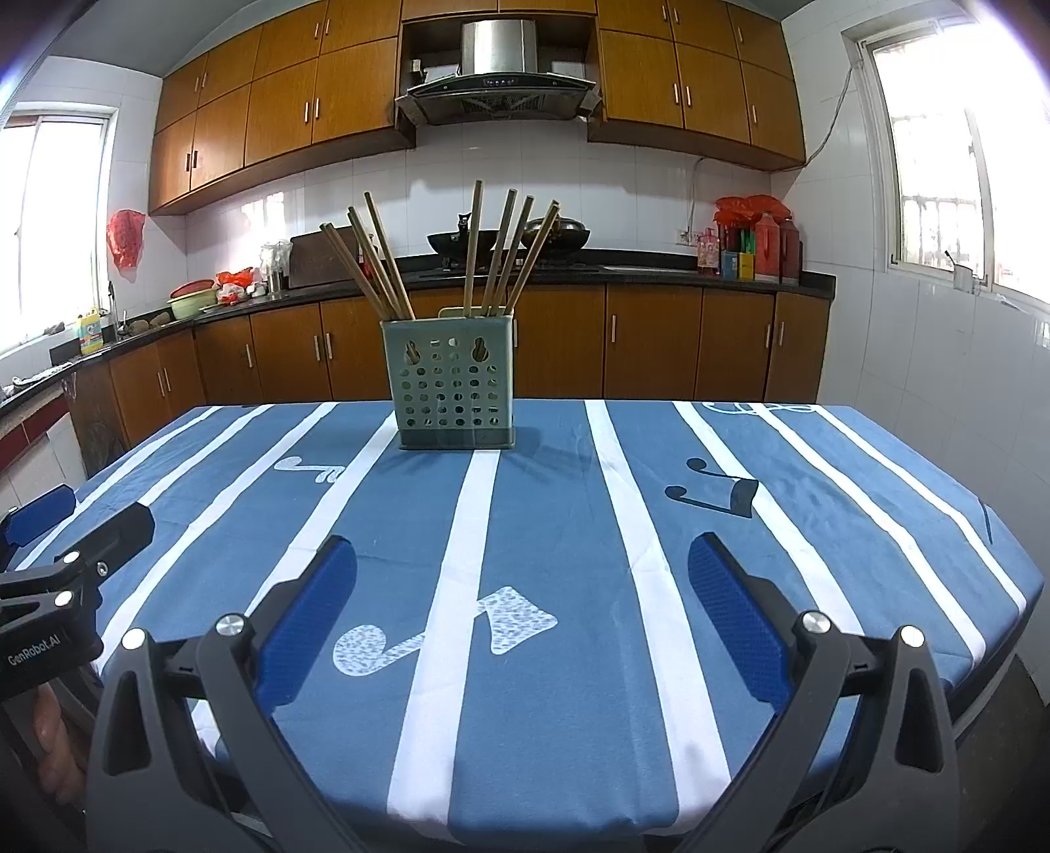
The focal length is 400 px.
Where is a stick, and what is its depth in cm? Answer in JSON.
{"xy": [410, 312], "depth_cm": 37.1}
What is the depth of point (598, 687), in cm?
17.8
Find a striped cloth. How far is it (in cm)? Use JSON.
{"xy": [523, 673], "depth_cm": 18.8}
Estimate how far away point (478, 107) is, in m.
1.426
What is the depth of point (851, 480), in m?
0.339
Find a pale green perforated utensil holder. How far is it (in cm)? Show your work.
Location: (450, 368)
Edges: (389, 379), (511, 377)
Span in pixels = √((511 − 389)² + (379 − 377)²) = 122 px
Actual span ≈ 12.8 cm
Distance = focal length × actual span / span in pixels = 400 × 12.8 / 122 = 42.0 cm
